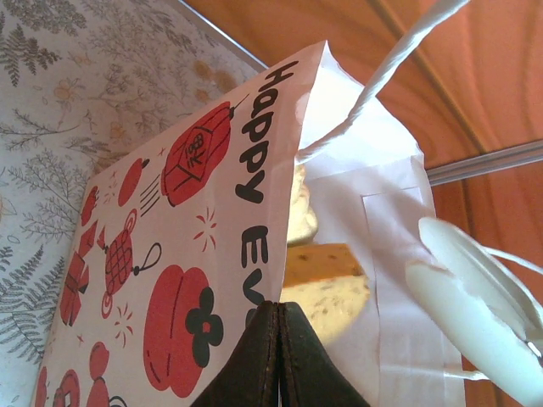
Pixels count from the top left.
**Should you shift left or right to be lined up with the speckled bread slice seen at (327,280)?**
right

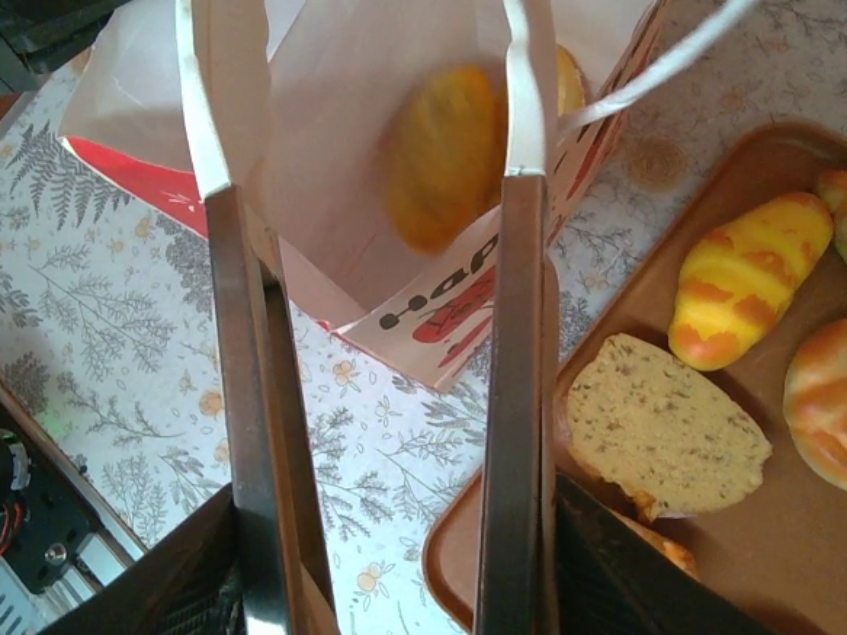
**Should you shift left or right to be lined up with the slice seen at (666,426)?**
right

